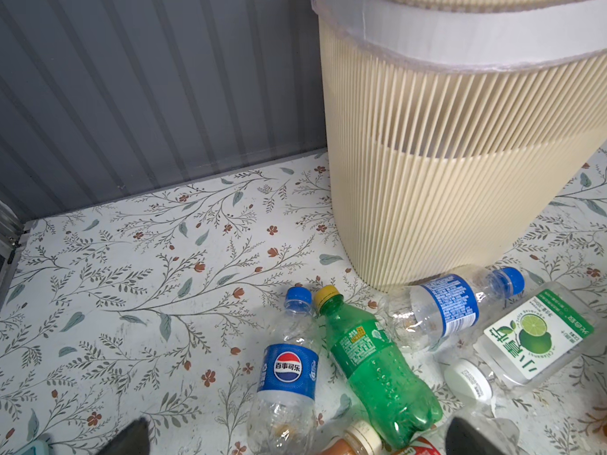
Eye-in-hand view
If the photo were cut vertically halfway between the green bottle at (400, 401) and the Pepsi bottle at (282, 425), would the Pepsi bottle at (282, 425) be on the right or left piece?
a) left
b) right

a

If someone pokes the right side of the green bottle at (400, 401) from the camera's perspective, does it slide closer or farther with respect to the Pepsi bottle at (282, 425)?
a) closer
b) farther

a

